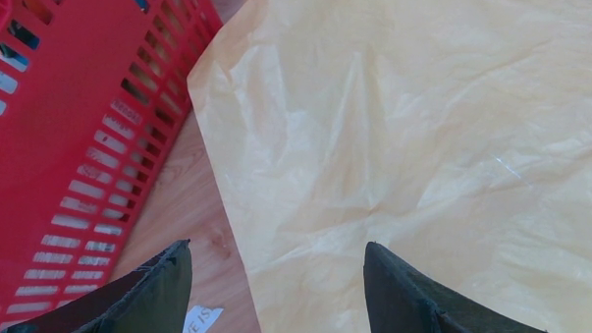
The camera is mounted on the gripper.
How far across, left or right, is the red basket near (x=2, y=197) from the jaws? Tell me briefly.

Just about 187 mm left.

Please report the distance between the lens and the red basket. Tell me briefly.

Maybe 283 mm.

